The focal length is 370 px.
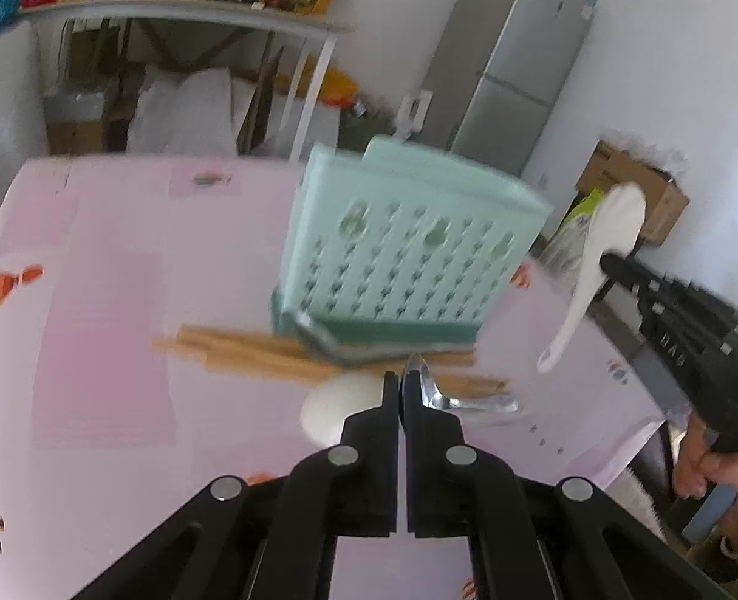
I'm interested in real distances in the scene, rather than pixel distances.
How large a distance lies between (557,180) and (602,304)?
0.827m

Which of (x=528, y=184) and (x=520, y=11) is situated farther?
(x=528, y=184)

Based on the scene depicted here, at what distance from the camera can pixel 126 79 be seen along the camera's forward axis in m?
1.221

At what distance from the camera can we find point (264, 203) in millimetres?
413

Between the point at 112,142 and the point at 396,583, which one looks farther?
the point at 112,142

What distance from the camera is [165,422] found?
0.184 meters

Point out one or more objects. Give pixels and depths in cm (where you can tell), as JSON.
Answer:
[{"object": "metal spoon", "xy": [432, 391]}, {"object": "holder", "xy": [401, 251], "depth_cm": 24.5}]

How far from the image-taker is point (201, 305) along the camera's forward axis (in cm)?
26.3

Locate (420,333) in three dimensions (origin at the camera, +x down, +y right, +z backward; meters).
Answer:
(0.027, 0.041, -0.299)

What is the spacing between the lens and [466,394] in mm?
276

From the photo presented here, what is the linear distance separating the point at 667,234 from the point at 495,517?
1.923 m

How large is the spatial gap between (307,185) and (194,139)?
1414 millimetres

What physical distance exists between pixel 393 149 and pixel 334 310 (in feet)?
0.409

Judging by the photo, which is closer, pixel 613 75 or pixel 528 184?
pixel 613 75

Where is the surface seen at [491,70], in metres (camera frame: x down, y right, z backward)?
(-1.224, 0.626, -1.636)

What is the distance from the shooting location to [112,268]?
0.255 metres

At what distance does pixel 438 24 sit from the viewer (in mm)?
1876

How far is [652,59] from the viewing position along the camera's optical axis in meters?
1.262
